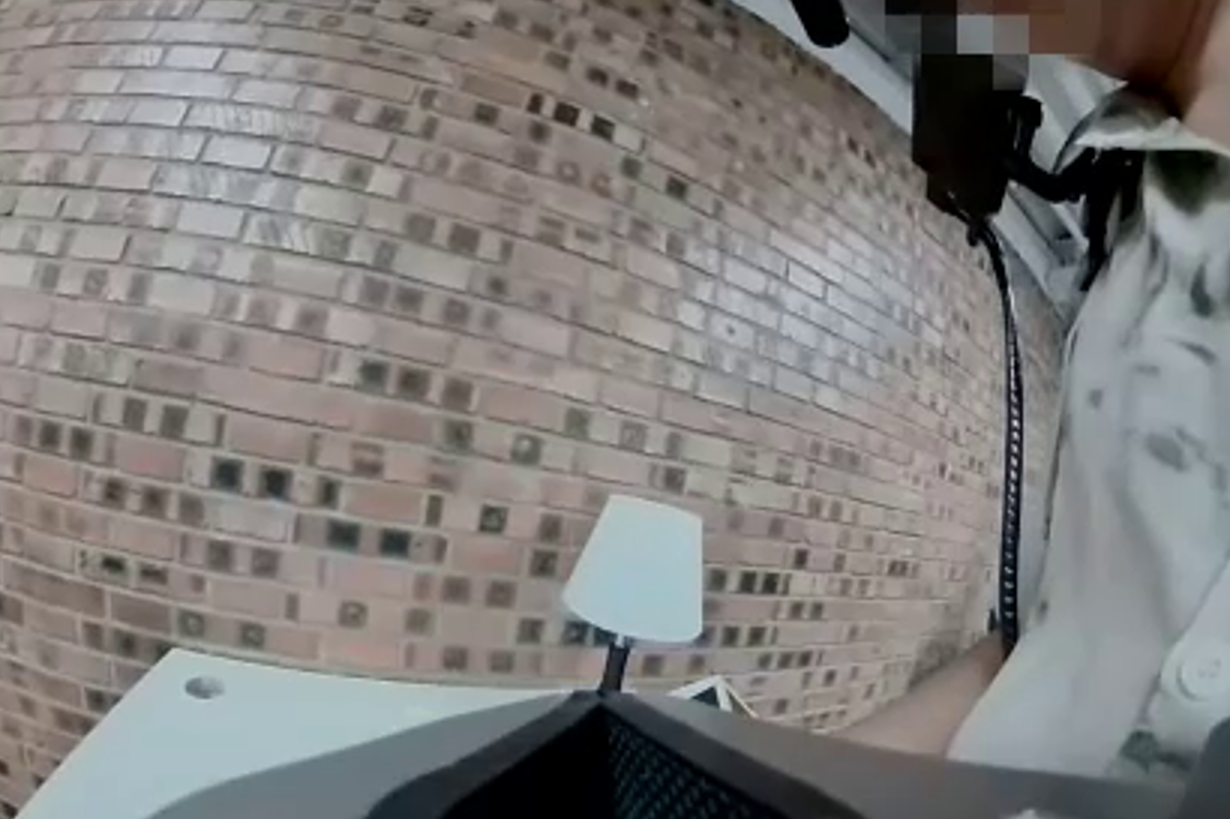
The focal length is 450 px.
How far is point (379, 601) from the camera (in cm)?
63.5
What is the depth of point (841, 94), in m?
0.904
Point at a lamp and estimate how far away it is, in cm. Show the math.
Position in the image: (640, 571)
Endpoints: (562, 595), (700, 591)
Span in the image = √((700 - 562)² + (595 - 591)²) = 138 px
Physical span ≈ 19.6 cm
Distance = focal length · physical span / span in the image = 450 · 19.6 / 138 = 63.9 cm
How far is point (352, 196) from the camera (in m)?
0.567
